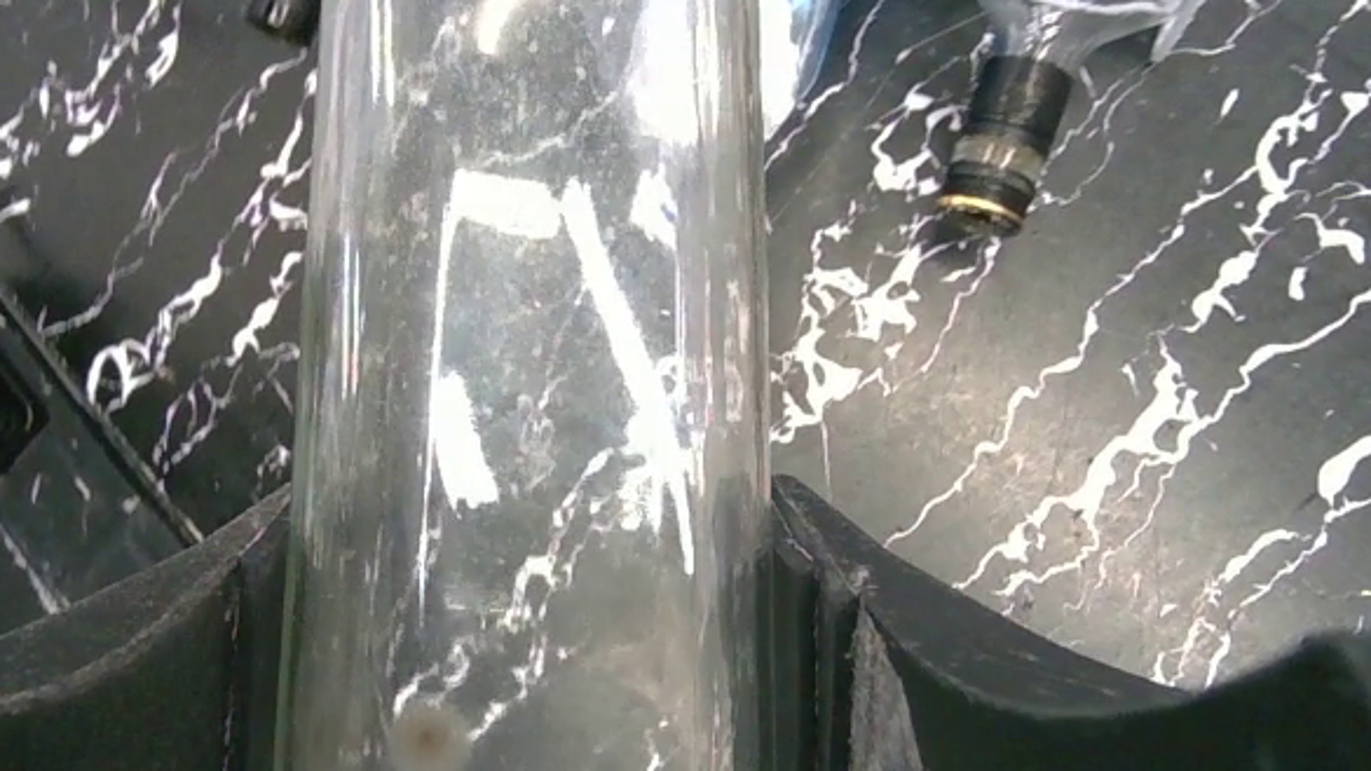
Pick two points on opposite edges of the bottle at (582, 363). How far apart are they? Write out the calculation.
Physical size: about 5.1 cm
Edge pixels: (301, 363), (762, 363)
Size in the image = 762 - 301 = 461 px
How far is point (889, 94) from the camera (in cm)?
39.4
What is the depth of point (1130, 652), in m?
0.352
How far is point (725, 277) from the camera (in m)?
0.112
